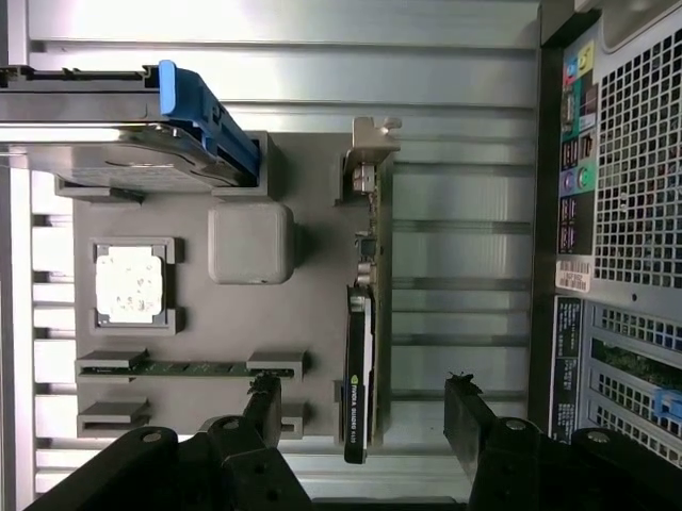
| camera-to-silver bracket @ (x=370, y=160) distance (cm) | 19.2 |
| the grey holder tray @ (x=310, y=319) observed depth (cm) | 28.7 |
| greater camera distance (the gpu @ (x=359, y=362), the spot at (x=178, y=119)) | gpu @ (x=359, y=362) |
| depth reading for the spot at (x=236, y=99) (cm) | 28.6 |
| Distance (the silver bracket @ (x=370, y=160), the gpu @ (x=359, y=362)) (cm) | 9.9 |
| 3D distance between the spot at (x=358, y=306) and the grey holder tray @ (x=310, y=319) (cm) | 8.0 |
